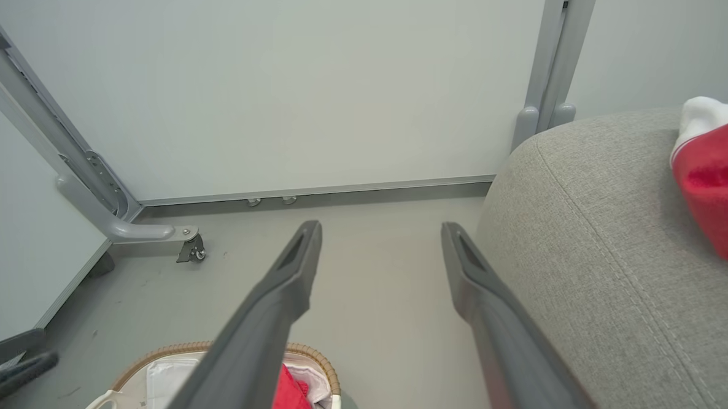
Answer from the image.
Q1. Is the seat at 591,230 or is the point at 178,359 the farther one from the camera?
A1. The point at 178,359

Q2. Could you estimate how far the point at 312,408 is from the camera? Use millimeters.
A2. 342 mm

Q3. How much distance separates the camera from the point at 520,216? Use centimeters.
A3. 30.1 cm

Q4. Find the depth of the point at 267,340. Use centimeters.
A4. 6.8 cm

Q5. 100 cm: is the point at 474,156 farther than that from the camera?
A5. No

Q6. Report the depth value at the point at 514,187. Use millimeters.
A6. 326 mm

